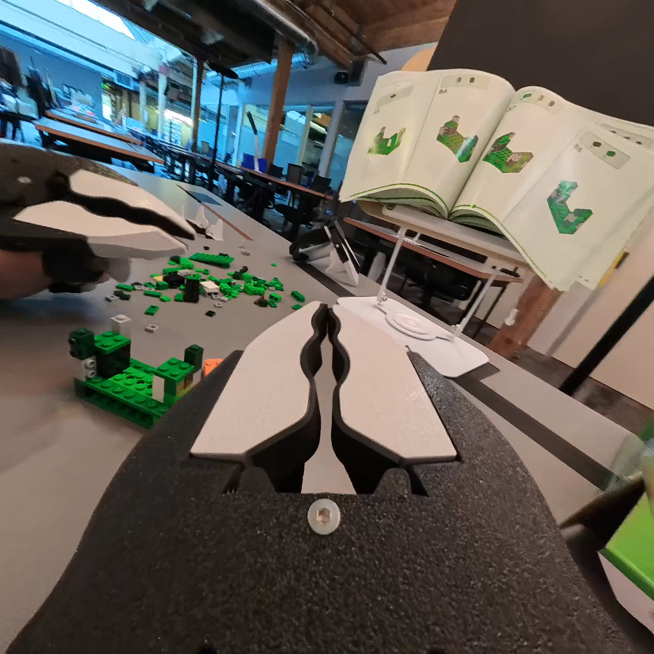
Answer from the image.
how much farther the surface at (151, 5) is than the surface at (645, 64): 4.4 meters.
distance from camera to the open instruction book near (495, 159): 0.3 meters.
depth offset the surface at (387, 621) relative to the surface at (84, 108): -4.6 meters.
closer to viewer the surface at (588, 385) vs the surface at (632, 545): The surface at (632, 545).
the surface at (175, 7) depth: 3.8 meters.
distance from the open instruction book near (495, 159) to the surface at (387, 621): 0.4 meters.
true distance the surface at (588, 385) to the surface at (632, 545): 3.4 meters.
